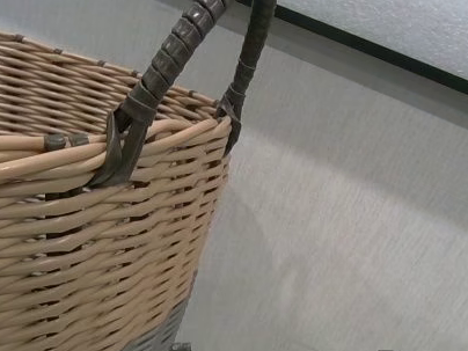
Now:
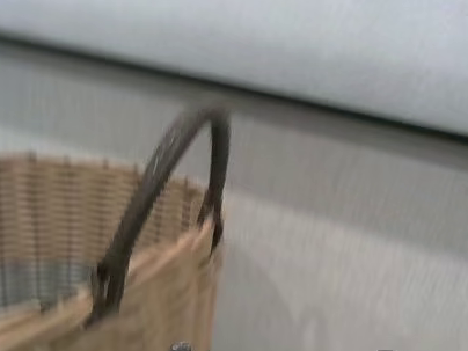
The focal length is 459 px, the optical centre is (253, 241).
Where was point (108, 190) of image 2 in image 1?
[101, 88]
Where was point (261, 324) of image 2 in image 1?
[239, 269]
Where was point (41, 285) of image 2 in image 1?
hidden
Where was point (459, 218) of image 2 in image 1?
[464, 182]
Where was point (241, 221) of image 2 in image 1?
[236, 156]
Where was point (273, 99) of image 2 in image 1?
[296, 23]
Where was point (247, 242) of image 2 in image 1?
[238, 179]
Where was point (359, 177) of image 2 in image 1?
[370, 125]
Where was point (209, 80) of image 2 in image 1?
out of view
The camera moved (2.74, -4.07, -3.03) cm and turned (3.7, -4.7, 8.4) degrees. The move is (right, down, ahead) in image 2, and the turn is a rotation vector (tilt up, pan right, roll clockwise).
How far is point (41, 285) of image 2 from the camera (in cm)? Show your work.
In image 1: hidden, so can't triangulate
Depth ≈ 51.6 cm
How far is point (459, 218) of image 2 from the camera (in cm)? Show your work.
In image 1: (464, 182)
Lens distortion: small
Without the rotation = (464, 182) rotated by (-3.7, 4.7, -8.4) degrees = (500, 176)
Disparity in y = 176 − 218 = -42 px
Pixels from centre = 176 − 241 = -65 px
Depth = (focal length × move down − pixels from centre × move ahead) / disparity = (459 × (-4.07) − (-65) × (-3.03)) / (-42) = (-1868.13 − 196.95) / (-42) = -2065.08 / (-42) = 49.2 cm
